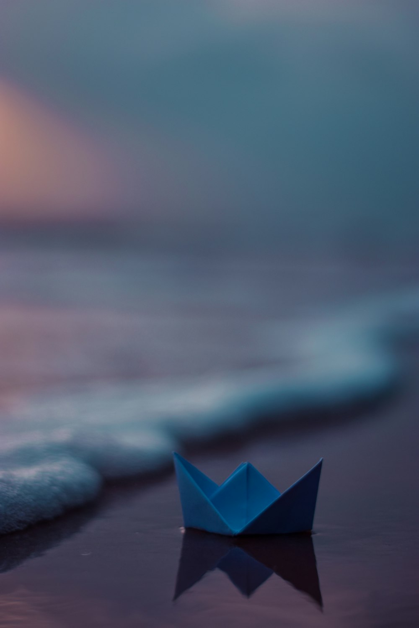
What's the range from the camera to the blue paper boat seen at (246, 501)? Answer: 1.071 m
